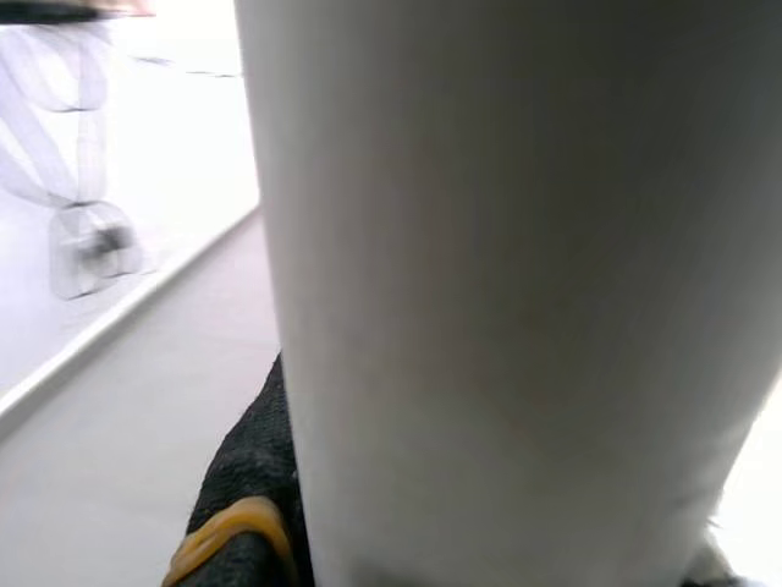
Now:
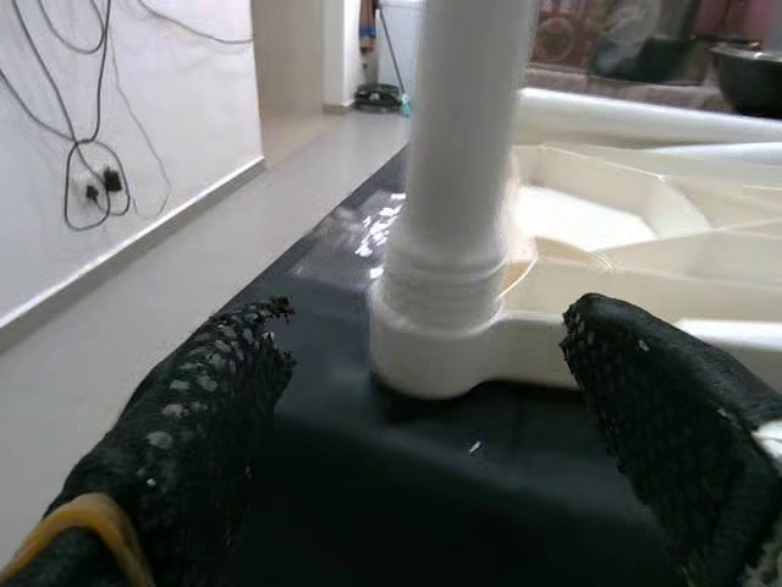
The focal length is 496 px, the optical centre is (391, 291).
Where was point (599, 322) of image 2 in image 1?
on the gripper
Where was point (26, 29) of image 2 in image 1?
out of view
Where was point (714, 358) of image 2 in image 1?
on the gripper
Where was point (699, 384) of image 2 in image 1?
on the gripper
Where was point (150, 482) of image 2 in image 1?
on the gripper
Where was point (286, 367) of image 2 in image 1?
on the gripper
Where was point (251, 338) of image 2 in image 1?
on the gripper
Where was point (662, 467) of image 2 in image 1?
on the gripper
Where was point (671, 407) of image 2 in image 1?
on the gripper
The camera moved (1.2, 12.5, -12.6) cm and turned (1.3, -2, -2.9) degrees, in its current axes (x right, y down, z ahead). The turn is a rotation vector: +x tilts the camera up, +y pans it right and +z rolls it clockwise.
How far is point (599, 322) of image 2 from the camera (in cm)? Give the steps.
In image 1: it moves with the camera, so can't triangulate
Depth ~ 8.7 cm
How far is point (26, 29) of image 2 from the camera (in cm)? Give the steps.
In image 1: out of view, so can't triangulate
Depth ~ 110.8 cm
